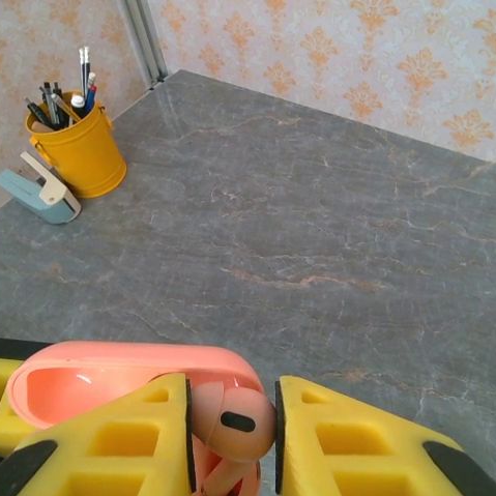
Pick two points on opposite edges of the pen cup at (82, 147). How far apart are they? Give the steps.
Real span ≈ 9.1 cm
Endpoints: (46, 160), (112, 138)
Apparent span = √((112 - 46)² + (160 - 138)²) = 70 px
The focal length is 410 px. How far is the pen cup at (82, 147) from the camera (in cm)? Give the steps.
Distance = focal length × real span / apparent span = 410 × 9.1 / 70 = 53.3 cm
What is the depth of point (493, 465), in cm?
32.1
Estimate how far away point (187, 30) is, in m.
0.694
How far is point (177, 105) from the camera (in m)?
0.700
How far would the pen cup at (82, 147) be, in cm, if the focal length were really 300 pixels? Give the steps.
Distance = focal length × real span / apparent span = 300 × 9.1 / 70 = 39.0 cm
